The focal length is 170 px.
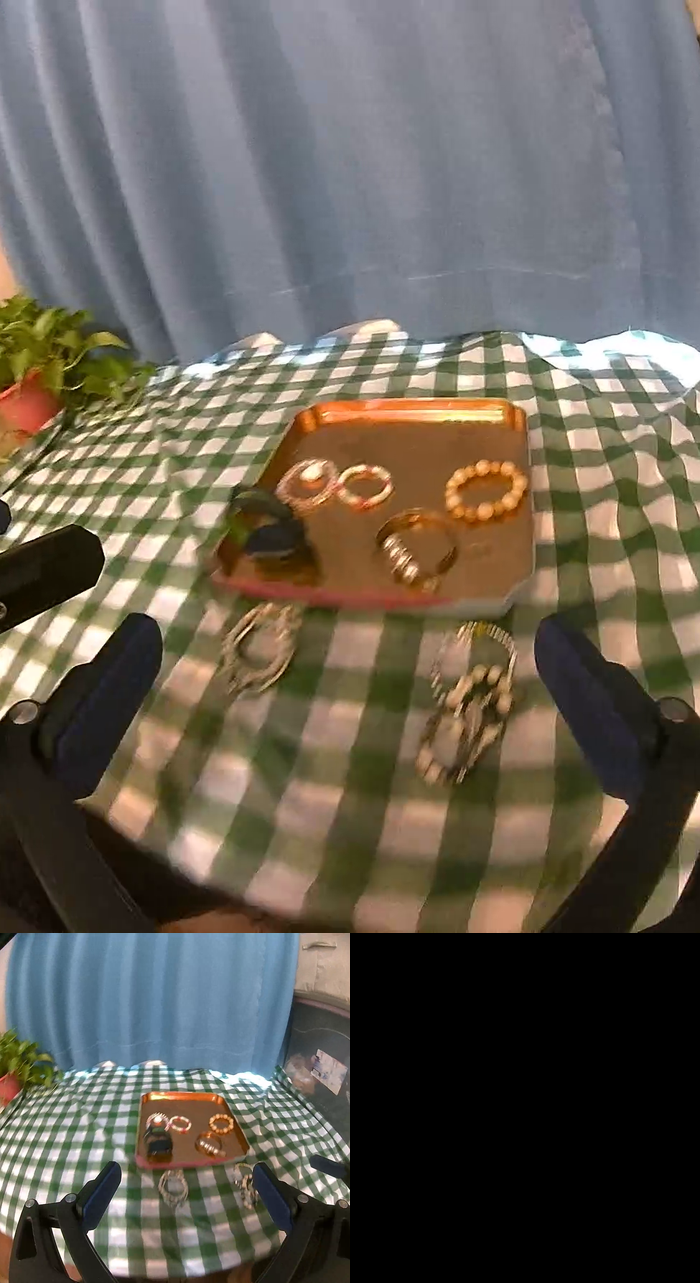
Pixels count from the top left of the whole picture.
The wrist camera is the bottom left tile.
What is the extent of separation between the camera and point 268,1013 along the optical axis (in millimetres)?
497

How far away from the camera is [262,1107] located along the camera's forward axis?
19.40 inches

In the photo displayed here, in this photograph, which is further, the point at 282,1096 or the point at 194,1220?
the point at 282,1096

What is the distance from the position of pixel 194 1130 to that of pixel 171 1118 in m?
0.068

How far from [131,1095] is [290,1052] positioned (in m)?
0.707

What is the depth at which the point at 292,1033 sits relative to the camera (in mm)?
554

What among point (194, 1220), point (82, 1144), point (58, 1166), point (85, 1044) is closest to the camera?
point (194, 1220)

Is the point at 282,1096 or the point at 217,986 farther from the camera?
the point at 282,1096

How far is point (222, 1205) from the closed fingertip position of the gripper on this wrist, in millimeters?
200

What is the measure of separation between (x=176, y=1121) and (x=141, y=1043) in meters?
0.366

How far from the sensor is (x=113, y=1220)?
220 millimetres

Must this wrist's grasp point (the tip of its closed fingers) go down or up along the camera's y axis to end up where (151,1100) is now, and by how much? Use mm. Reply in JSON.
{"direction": "up", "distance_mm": 61}

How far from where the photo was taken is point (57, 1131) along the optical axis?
0.366m

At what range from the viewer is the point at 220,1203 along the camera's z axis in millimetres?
258

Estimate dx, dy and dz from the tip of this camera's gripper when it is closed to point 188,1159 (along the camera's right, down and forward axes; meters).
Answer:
(0.020, 0.068, 0.212)

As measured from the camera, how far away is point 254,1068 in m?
0.649

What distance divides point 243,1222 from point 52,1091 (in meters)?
0.717

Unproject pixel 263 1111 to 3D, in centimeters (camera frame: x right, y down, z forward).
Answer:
(28.8, 1.0, 48.8)

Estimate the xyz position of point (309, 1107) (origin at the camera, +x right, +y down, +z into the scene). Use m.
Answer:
(0.511, -0.009, 0.480)

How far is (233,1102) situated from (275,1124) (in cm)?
15.5

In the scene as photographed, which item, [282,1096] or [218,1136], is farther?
[282,1096]

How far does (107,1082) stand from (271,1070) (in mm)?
663

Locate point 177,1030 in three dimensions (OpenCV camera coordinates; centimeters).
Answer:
(0.5, -27.3, 53.9)

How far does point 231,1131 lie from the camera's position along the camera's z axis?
0.412 meters

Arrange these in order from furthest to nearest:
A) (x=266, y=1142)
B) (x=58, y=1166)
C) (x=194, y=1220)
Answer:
(x=266, y=1142) > (x=58, y=1166) > (x=194, y=1220)

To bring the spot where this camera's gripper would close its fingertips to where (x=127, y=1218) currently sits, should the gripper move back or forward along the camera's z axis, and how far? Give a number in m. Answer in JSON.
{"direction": "forward", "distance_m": 0.098}

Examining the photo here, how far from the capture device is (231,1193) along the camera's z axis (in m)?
0.274
